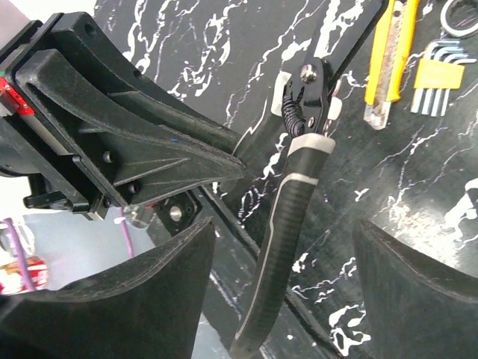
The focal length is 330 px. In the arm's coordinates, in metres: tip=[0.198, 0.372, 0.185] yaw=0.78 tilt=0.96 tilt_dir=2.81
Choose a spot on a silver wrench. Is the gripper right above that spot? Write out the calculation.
Silver wrench: at (463, 15)
Spot straight below the gripper: (383, 196)
Gap right in the picture ≈ 0.061 m
Gap up in the picture ≈ 0.143 m
Picture right, in the arm's axes = (cos(yaw), sin(yaw)) = (cos(0.78), sin(0.78)) = (0.711, 0.703)
Picture up, in the arm's axes = (-sin(yaw), cos(yaw)) = (-0.703, 0.711)
Move = gap right × picture right + gap up × picture up = 0.061 × (0.711, 0.703) + 0.143 × (-0.703, 0.711) = (-0.057, 0.145) m
New position = tip + move = (0.198, 0.372) + (-0.057, 0.145) = (0.141, 0.517) m
Distance to move = √((-0.057)² + 0.145²) = 0.156 m
Lined up (within 0.02 m)? 0.156 ≥ 0.02, so no
